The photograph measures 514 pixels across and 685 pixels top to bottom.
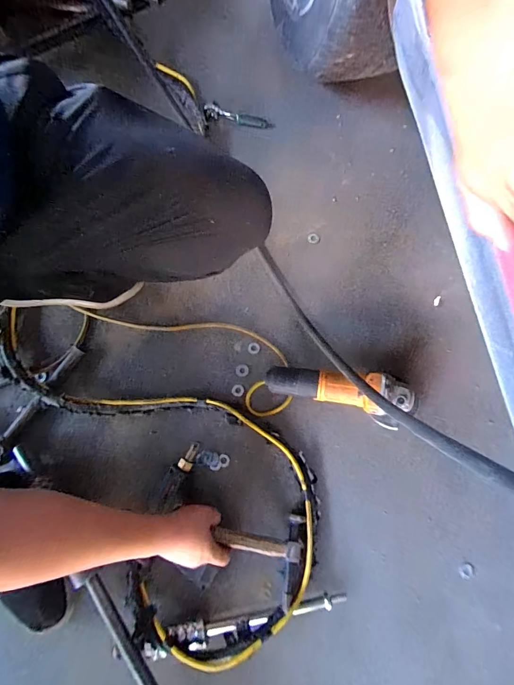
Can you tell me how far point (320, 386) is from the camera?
60.9cm

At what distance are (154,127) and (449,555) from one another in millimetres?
825

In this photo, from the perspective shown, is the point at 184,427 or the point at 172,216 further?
the point at 184,427

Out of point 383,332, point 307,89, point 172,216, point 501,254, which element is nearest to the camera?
point 501,254

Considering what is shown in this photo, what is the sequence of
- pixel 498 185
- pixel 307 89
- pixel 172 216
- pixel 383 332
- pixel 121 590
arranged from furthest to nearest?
pixel 307 89, pixel 383 332, pixel 121 590, pixel 172 216, pixel 498 185

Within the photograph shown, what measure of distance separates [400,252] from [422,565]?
2.021 ft

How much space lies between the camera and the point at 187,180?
1.354 ft

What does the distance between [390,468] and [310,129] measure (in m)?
0.777

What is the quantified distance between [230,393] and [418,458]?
0.380m

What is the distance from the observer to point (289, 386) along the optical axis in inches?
24.52

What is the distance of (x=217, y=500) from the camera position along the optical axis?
607 mm

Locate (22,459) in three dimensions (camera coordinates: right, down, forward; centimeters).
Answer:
(-43.5, 21.7, 62.4)

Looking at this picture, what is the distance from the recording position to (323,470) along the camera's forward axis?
2.103 ft

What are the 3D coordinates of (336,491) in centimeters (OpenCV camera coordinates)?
(15.1, 28.2, 63.5)

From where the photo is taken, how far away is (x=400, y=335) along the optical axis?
69.4 centimetres

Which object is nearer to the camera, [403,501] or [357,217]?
[403,501]

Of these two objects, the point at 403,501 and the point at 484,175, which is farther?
the point at 403,501

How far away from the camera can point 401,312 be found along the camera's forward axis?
70.4 centimetres

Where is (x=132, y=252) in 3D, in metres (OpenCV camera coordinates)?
(-0.163, -0.117, 0.440)

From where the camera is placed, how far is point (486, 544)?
1.972 ft

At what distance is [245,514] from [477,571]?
42.7cm

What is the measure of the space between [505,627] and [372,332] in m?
0.566

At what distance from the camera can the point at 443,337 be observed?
693 mm
